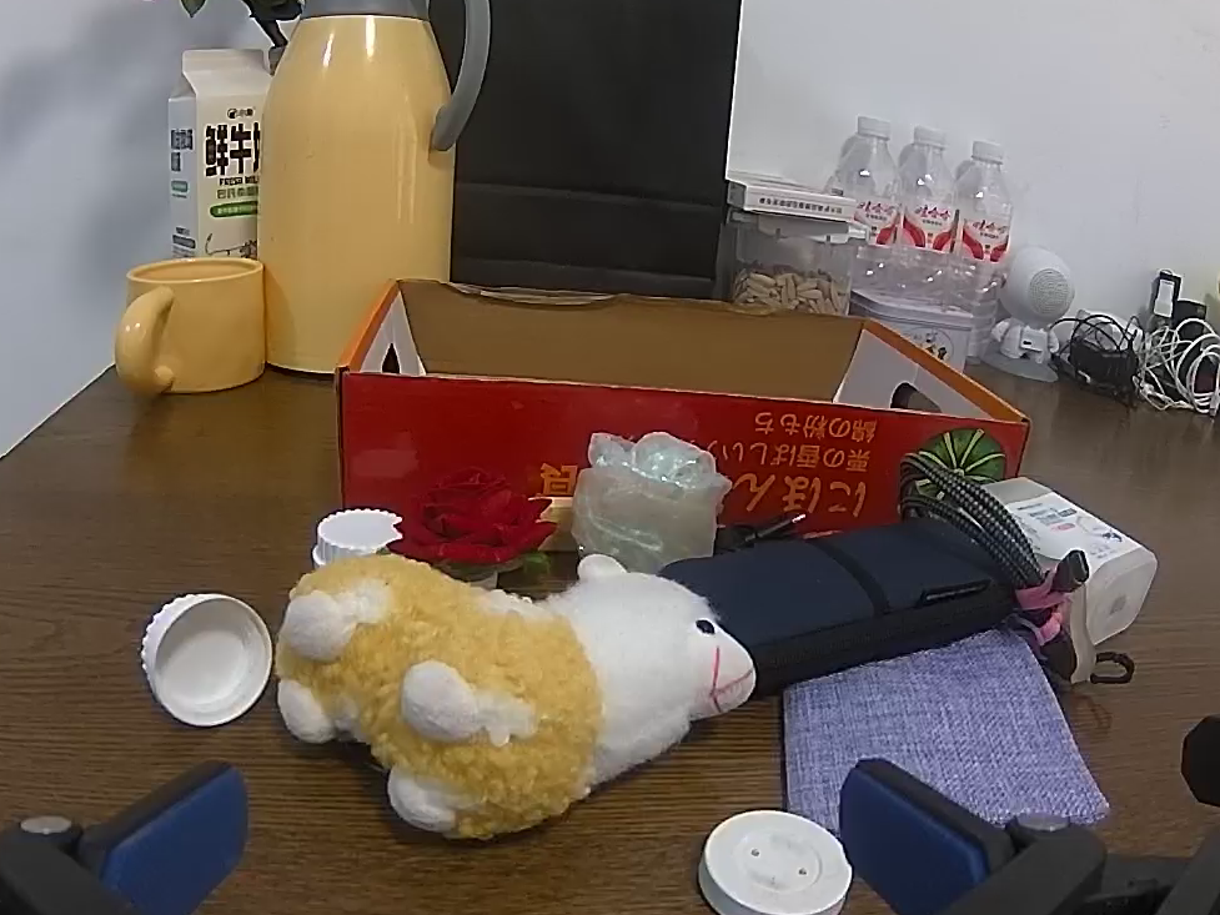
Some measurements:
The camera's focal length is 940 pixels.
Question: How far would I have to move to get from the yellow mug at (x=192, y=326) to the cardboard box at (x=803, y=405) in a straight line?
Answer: 382 mm

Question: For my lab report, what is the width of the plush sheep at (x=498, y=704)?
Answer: 61 mm

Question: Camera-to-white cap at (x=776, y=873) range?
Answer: 225 mm

